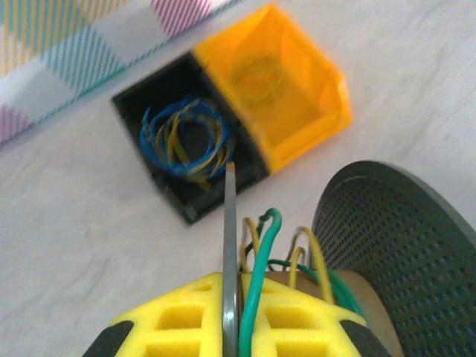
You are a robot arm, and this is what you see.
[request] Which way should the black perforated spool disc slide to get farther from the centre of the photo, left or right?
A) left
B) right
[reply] B
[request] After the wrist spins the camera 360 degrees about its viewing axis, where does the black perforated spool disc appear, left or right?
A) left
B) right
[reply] B
